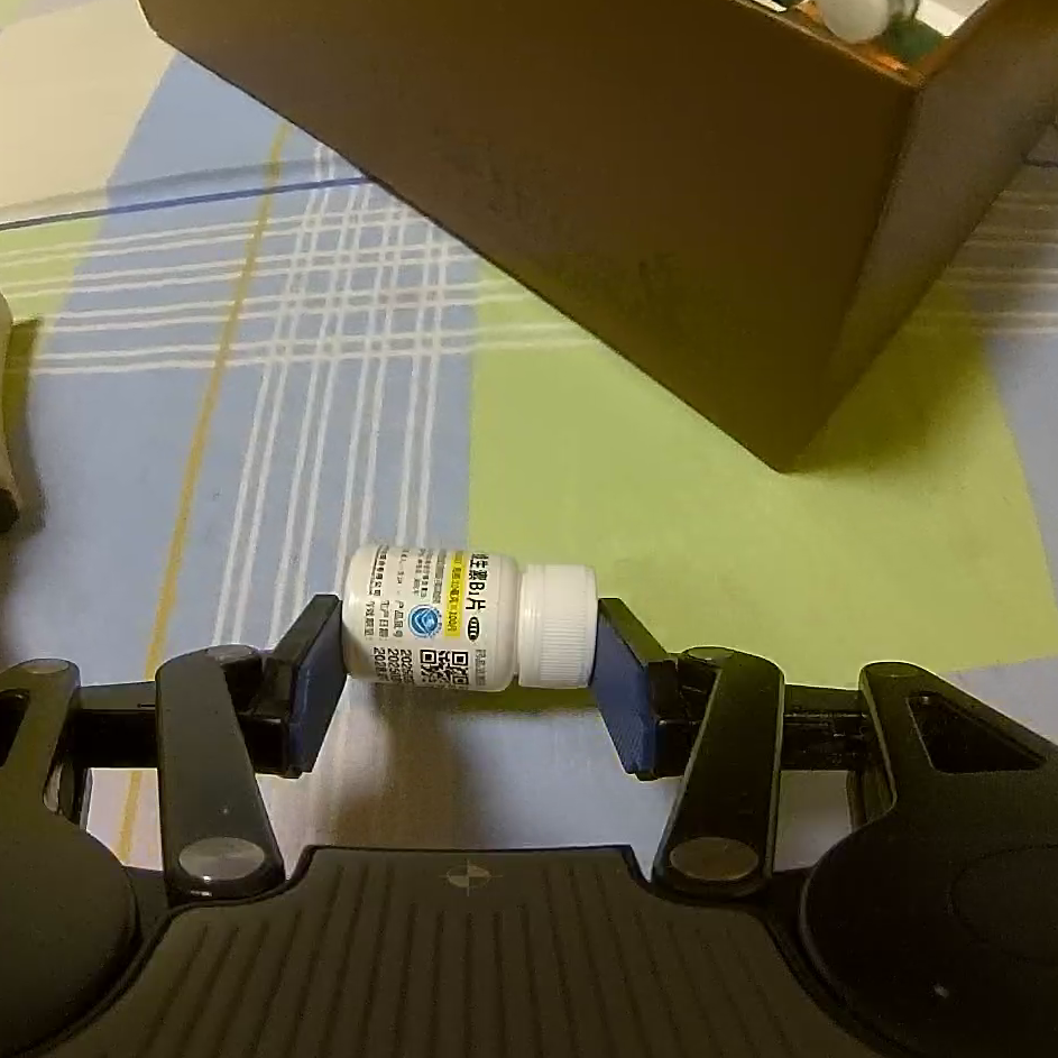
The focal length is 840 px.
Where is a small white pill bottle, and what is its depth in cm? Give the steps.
Pixel: (441, 619)
Edges: (464, 687), (474, 551)
Apparent span = sqrt((474 - 464)^2 + (687 - 551)^2) = 136 px
Physical span: about 2.3 cm
Distance from the camera = focal length * physical span / apparent span = 840 * 2.3 / 136 = 14.2 cm
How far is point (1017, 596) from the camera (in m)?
0.170
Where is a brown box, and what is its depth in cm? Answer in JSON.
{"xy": [727, 194], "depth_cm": 14.5}
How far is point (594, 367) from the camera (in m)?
0.224
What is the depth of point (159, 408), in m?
0.237
